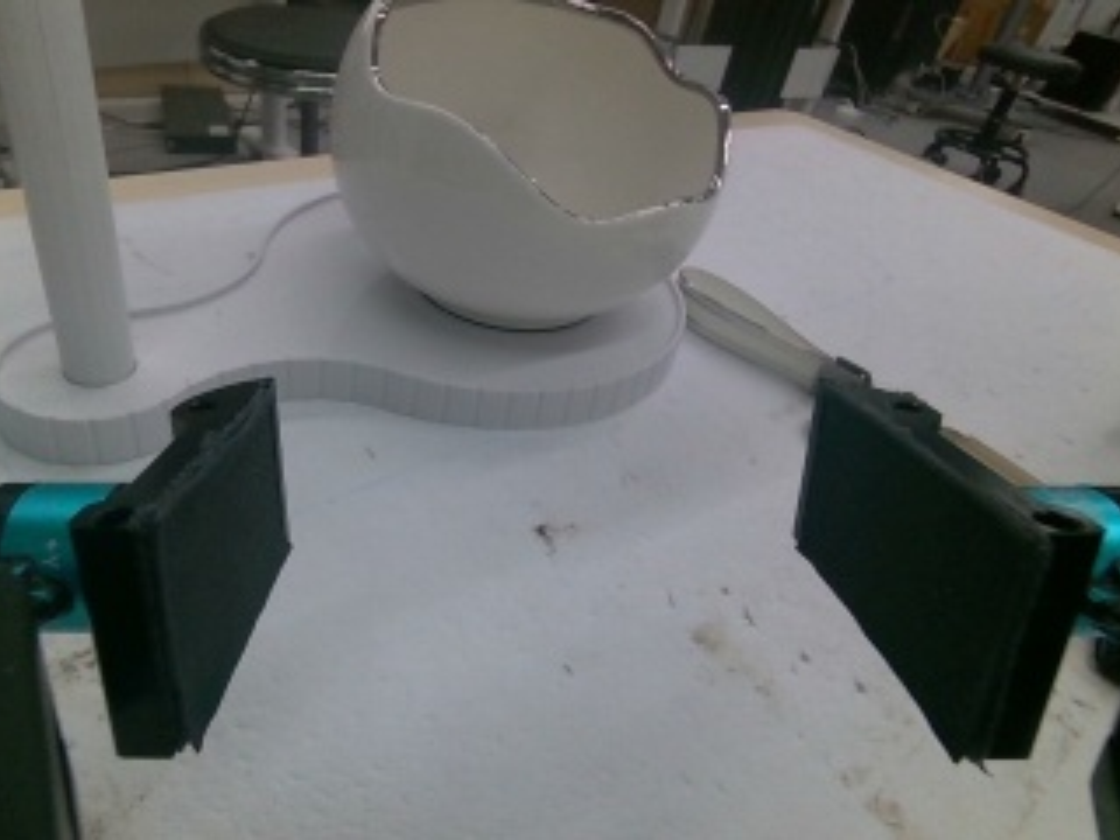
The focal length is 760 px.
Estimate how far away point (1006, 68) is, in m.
2.549
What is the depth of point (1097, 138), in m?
3.336
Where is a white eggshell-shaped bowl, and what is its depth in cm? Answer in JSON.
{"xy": [488, 152], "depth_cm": 20.7}
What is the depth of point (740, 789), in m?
0.163
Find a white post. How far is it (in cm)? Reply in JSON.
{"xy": [71, 239], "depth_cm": 19.1}
